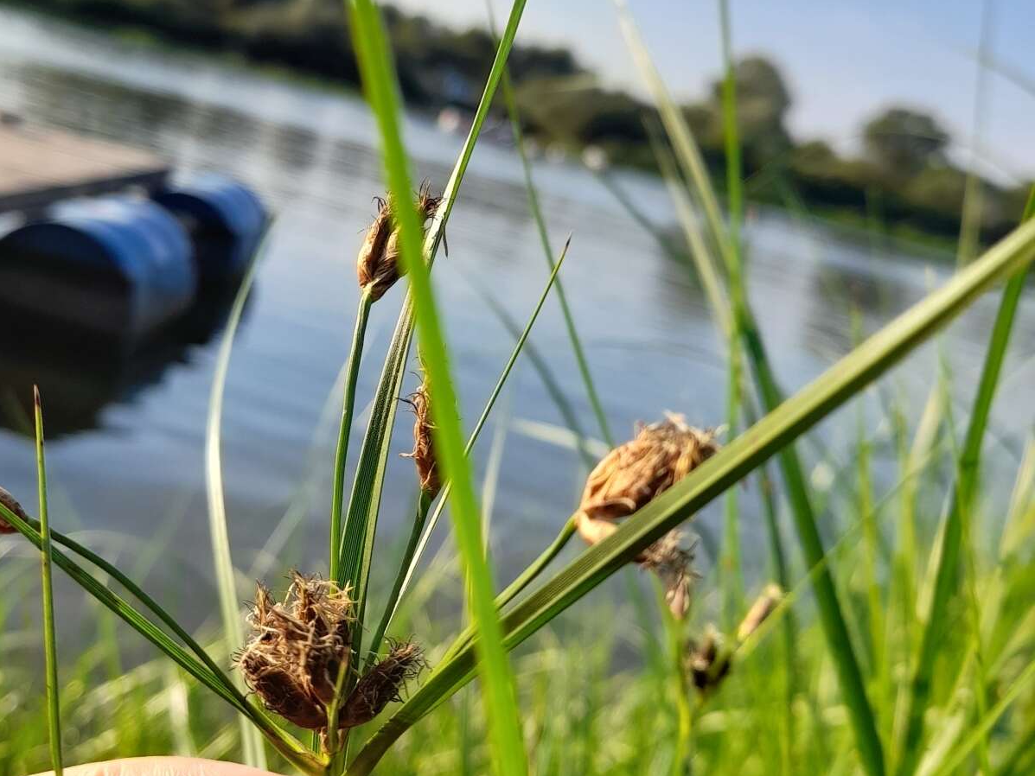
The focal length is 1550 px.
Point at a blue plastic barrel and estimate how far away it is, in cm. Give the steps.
Position in the image: (118, 252)
Edges: (21, 224), (196, 284)
Size in pixels = sqrt((196 - 21)**2 + (284 - 224)**2) = 185 px
Actual size ~ 55.0 cm
Depth = focal length * actual size / size in pixels = 1550 * 55.0 / 185 = 460.8 cm
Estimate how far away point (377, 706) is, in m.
0.374
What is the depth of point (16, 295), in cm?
455.5
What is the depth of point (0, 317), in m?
4.471
